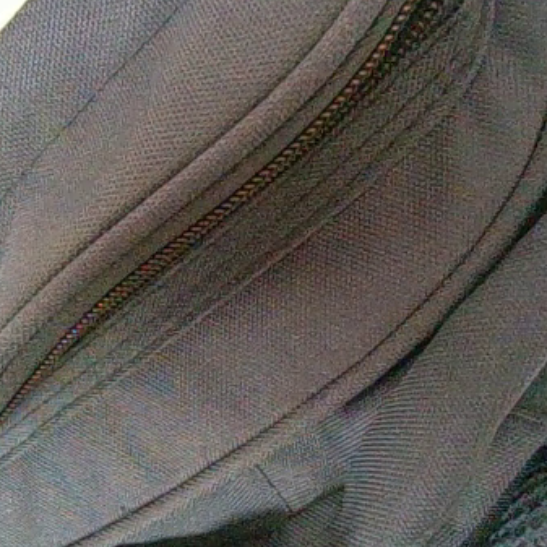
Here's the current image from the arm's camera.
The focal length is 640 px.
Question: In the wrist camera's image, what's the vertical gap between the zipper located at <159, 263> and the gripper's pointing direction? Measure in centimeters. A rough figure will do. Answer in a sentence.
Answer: Nudge it 2 cm up.

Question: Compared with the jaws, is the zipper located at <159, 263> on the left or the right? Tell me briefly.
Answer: Hmm, left.

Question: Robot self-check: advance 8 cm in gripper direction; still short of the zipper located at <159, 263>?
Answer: No.

